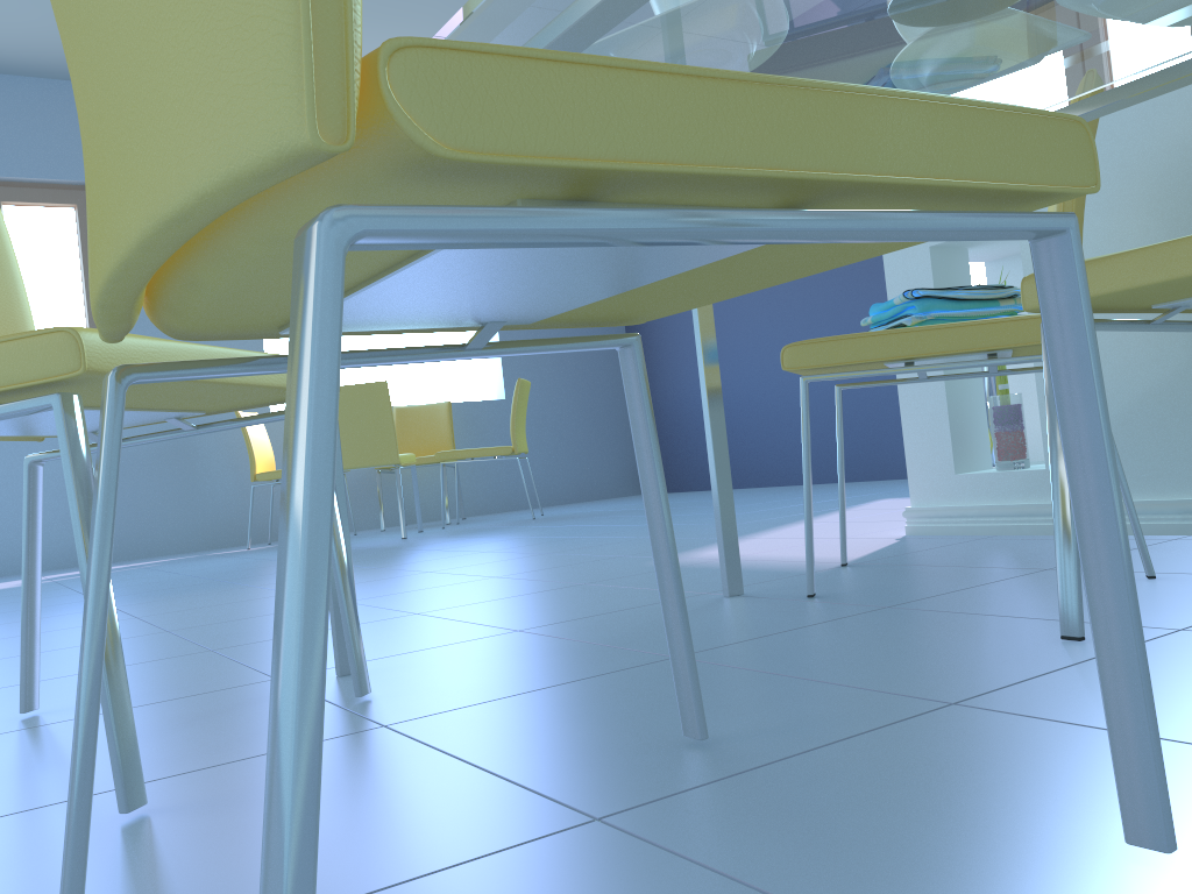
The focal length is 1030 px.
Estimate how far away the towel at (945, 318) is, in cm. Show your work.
Endpoints: (872, 326), (1021, 311)
Real size ≈ 23.6 cm
Size in the image = √((1021 - 872)² + (326 - 311)²) = 150 px
Distance = focal length × real size / size in the image = 1030 × 23.6 / 150 = 162.1 cm
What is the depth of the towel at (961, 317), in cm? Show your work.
Endpoints: (890, 322), (1020, 309)
Real size ≈ 20.6 cm
Size in the image = √((1020 - 890)² + (322 - 309)²) = 131 px
Distance = focal length × real size / size in the image = 1030 × 20.6 / 131 = 162.0 cm
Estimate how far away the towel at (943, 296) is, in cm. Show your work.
Endpoints: (873, 305), (1019, 290)
Real size ≈ 23.2 cm
Size in the image = √((1019 - 873)² + (305 - 290)²) = 147 px
Distance = focal length × real size / size in the image = 1030 × 23.2 / 147 = 162.6 cm
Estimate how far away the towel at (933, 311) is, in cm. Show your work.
Endpoints: (863, 319), (1020, 301)
Real size ≈ 25.0 cm
Size in the image = √((1020 - 863)² + (319 - 301)²) = 158 px
Distance = focal length × real size / size in the image = 1030 × 25.0 / 158 = 163.0 cm
